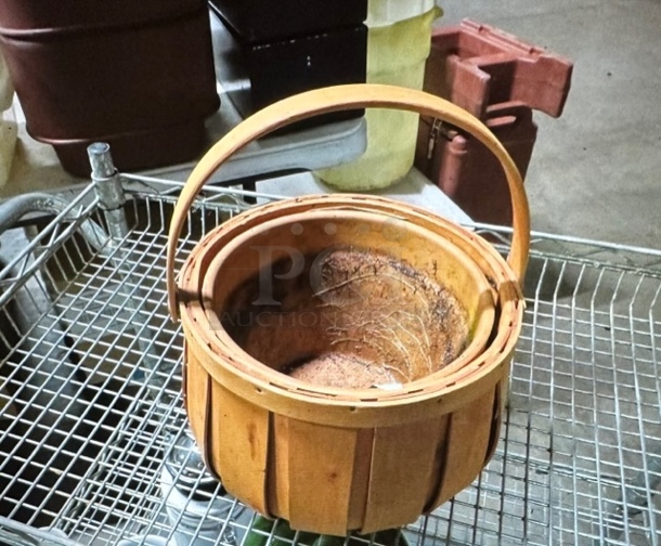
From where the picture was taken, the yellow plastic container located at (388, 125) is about 148 centimetres away.
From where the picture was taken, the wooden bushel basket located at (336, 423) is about 81 centimetres away.
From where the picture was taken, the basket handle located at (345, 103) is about 83 centimetres away.
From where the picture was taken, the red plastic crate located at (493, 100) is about 162 centimetres away.
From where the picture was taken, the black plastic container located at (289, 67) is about 127 centimetres away.
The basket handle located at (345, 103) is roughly 23 centimetres across.
